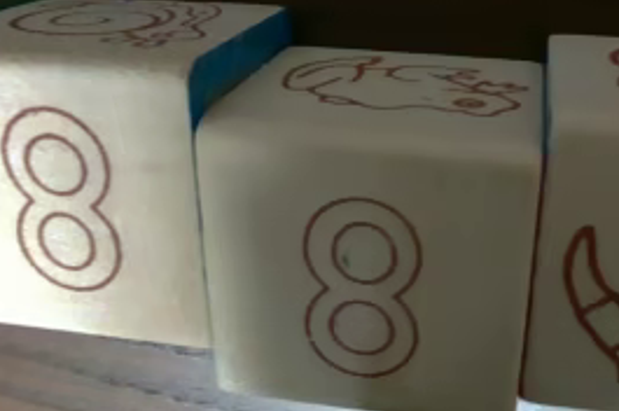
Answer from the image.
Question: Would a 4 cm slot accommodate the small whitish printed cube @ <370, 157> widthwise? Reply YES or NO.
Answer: YES

